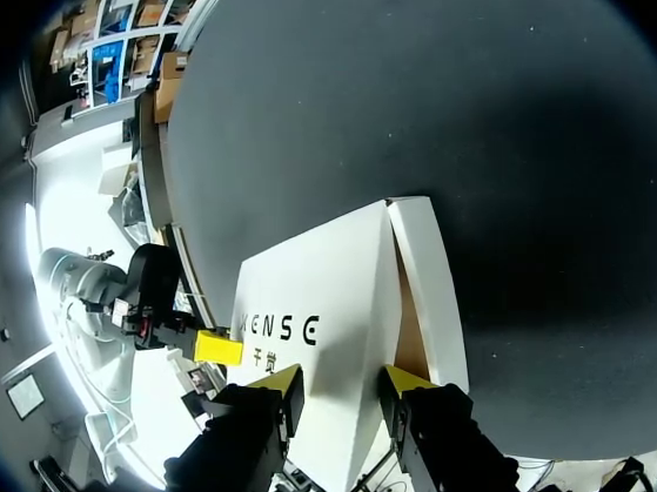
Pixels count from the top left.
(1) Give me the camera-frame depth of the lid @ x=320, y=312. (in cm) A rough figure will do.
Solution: 13
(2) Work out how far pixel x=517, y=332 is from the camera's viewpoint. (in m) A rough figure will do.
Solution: 0.11
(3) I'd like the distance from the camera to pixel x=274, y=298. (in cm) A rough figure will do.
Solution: 17
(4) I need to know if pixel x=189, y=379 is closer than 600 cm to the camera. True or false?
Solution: true
